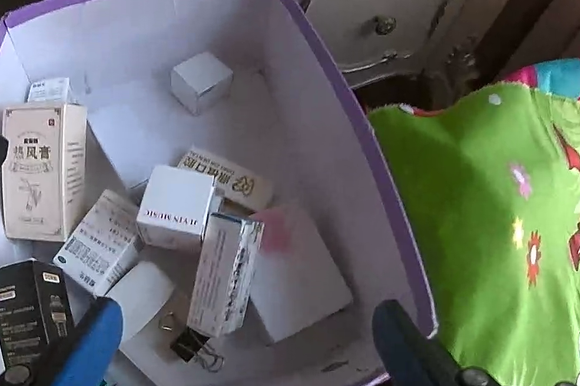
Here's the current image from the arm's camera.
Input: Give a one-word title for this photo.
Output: Clutter
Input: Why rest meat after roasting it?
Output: Resting lets the juices settle back through the meat, so less runs out when it is cut.
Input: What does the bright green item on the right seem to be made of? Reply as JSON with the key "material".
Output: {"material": "fabric"}
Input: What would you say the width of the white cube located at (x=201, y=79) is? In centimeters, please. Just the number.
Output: 5.5
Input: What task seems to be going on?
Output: A gripper seems to be reaching into a bin to pick up or sort small items.
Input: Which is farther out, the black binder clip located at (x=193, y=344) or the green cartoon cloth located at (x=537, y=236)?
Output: black binder clip
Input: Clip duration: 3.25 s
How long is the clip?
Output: 3.25 seconds
